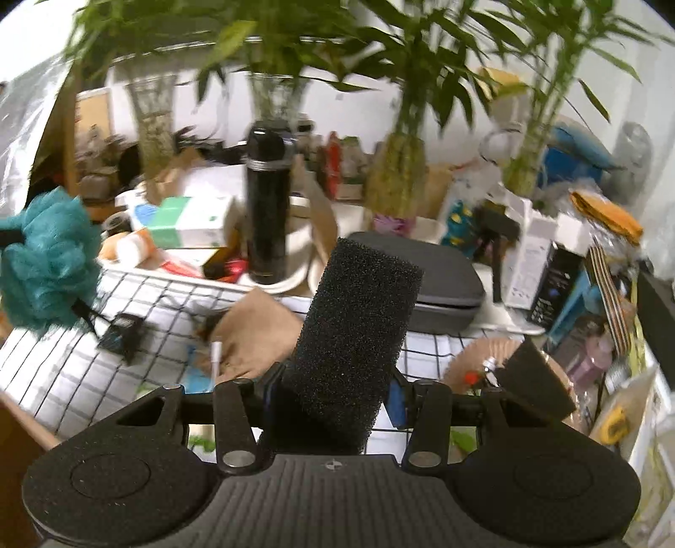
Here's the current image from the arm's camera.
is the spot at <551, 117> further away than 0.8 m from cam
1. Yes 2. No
2
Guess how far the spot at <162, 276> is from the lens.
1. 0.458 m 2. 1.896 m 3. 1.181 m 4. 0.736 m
1
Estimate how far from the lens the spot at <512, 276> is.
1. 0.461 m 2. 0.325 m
1
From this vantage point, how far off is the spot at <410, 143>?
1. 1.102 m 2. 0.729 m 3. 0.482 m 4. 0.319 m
3
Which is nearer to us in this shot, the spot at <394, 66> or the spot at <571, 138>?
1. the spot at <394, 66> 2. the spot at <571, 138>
1
